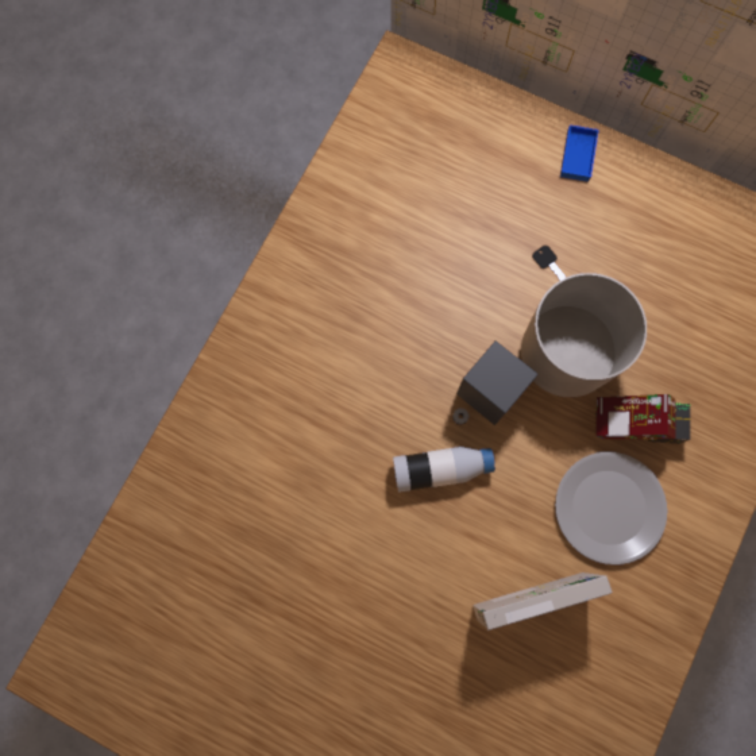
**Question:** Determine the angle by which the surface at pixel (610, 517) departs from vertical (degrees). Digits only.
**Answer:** 90

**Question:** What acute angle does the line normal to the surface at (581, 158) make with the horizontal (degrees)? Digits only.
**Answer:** 90

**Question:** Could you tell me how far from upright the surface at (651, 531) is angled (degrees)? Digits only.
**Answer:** 67

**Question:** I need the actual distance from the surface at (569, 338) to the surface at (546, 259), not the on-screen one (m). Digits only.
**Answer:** 0.111

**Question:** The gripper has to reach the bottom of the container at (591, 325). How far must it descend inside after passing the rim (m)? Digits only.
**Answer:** 0.111

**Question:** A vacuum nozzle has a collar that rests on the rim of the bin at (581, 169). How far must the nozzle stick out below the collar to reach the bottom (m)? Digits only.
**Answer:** 0.013

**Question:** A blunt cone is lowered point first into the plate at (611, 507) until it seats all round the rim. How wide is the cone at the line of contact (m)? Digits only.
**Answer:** 0.129

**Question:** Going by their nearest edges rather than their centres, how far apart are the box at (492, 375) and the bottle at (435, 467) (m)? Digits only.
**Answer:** 0.032

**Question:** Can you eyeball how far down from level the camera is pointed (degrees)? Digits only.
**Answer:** 78

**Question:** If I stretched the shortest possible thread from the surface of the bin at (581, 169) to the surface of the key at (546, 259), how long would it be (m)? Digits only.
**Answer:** 0.102

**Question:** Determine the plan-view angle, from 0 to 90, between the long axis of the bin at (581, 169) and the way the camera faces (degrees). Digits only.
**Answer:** 16

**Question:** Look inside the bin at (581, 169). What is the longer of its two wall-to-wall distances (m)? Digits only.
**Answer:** 0.067

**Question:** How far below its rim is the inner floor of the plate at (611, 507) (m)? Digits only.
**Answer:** 0.009

